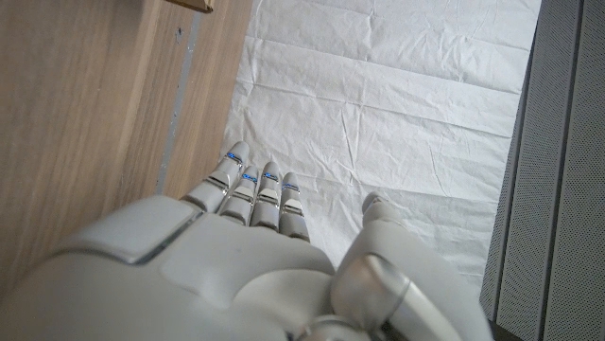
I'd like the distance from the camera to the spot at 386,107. 0.585 meters
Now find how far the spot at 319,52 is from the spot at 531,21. 0.660 meters
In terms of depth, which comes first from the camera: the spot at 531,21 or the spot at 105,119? the spot at 105,119
